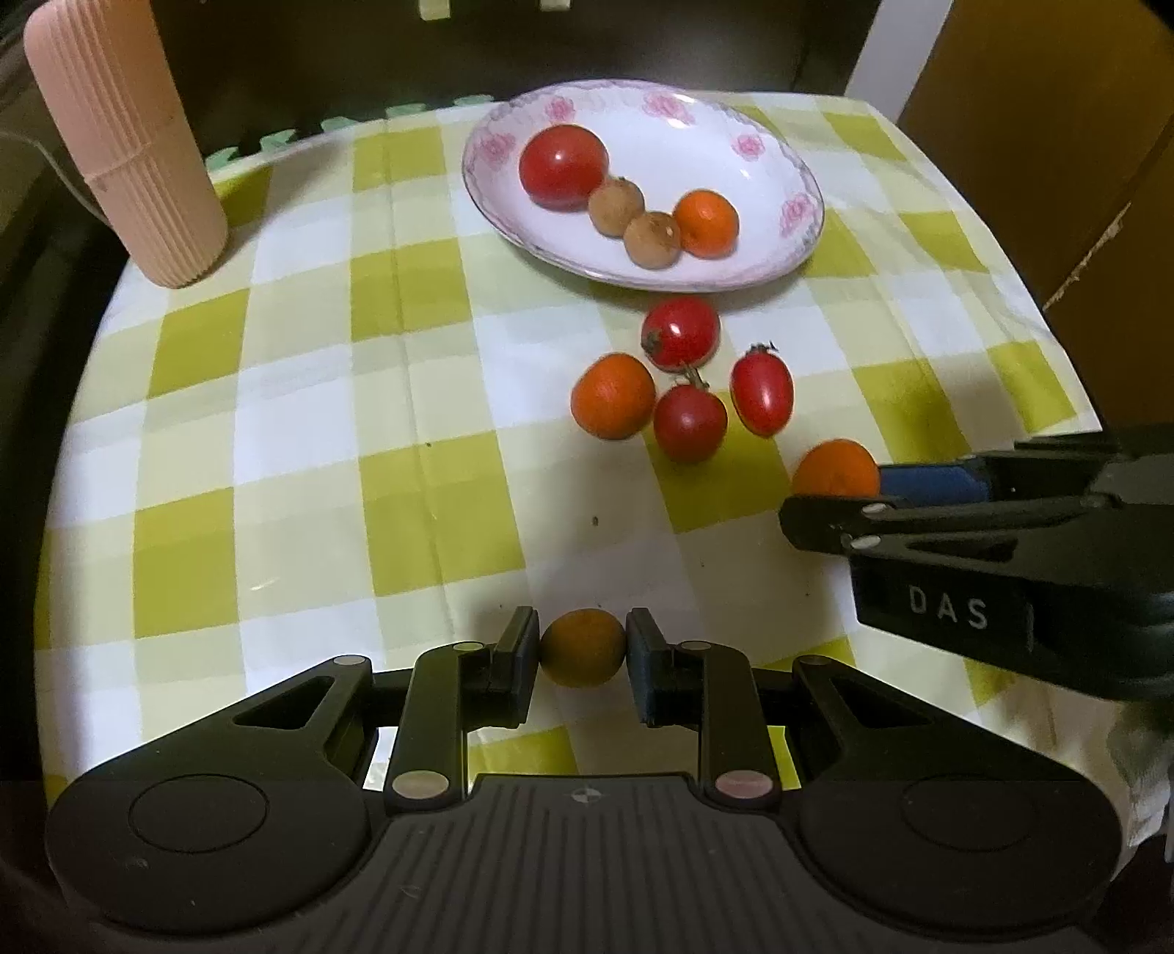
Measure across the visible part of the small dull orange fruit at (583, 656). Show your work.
True span ≈ 2.1 cm
Opposite edges: (583, 609), (583, 687)
Apparent span = 687 - 609 = 78 px
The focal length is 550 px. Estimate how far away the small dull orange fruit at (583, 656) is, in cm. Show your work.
Depth = focal length · true span / apparent span = 550 · 2.1 / 78 = 14.8 cm
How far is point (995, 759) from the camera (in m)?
0.053
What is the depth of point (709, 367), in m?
0.229
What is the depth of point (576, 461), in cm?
20.8
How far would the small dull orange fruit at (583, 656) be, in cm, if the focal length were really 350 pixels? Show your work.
Depth = focal length · true span / apparent span = 350 · 2.1 / 78 = 9.4 cm
